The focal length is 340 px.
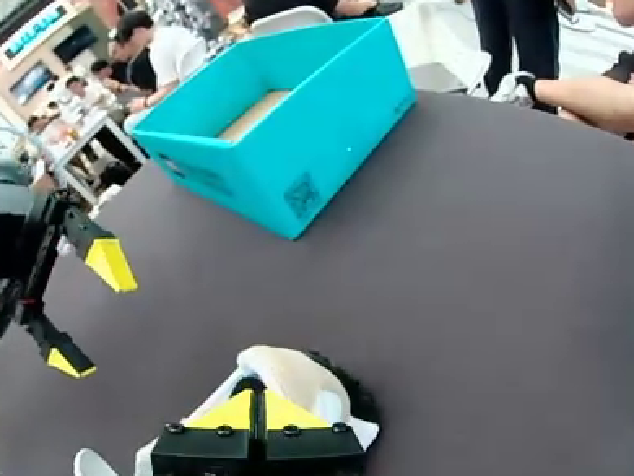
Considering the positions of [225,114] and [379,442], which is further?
[225,114]

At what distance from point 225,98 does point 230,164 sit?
0.388 metres

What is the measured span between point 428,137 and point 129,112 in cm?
256.3

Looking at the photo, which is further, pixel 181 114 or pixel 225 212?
pixel 181 114

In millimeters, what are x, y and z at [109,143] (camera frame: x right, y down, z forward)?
(-1554, -768, 2218)

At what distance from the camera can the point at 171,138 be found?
0.390 m

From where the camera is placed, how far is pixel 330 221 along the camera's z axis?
395 mm

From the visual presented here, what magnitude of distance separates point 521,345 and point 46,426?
62.1cm

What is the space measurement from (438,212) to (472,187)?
52mm

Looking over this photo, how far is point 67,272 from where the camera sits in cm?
60.8

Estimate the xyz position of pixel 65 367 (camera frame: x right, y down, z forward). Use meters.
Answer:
(-0.196, 0.102, 0.203)

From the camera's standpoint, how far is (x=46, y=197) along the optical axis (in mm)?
197

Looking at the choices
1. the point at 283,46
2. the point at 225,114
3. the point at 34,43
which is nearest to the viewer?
the point at 283,46

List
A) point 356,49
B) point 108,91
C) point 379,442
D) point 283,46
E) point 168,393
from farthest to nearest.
point 108,91 → point 283,46 → point 356,49 → point 168,393 → point 379,442

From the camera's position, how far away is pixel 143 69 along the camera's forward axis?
7.326 feet

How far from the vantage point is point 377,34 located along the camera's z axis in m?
0.381

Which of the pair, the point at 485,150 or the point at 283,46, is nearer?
the point at 485,150

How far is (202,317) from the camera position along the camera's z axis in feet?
1.225

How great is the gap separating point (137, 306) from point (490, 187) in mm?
480

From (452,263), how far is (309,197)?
17.2 cm

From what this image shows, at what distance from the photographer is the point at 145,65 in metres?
2.218

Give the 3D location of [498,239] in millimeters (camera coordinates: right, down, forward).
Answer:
(176, -2, 298)

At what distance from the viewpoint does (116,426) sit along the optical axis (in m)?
0.310
